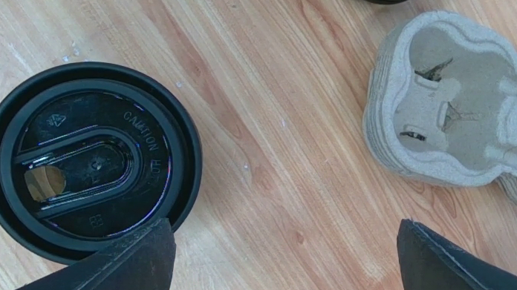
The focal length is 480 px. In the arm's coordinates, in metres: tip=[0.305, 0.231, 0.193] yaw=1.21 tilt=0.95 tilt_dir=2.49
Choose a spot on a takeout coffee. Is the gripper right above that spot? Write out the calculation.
Takeout coffee: pixel (90, 162)
Spot straight below the gripper: (190, 205)
Gap right in the picture: about -0.058 m
Gap up in the picture: about 0.023 m
Picture right, in the arm's axes = (cos(yaw), sin(yaw)) = (cos(1.21), sin(1.21)) = (0.353, 0.936)
Picture up, in the arm's axes = (-sin(yaw), cos(yaw)) = (-0.936, 0.353)
Move = gap right * picture right + gap up * picture up = -0.058 * (0.353, 0.936) + 0.023 * (-0.936, 0.353) = (-0.042, -0.046) m
Target = tip + move = (0.305, 0.231) + (-0.042, -0.046) = (0.263, 0.185) m
Length of the move = sqrt((-0.042)^2 + (-0.046)^2) = 0.062 m
Lined up (within 0.02 m)? 0.062 >= 0.02, so no
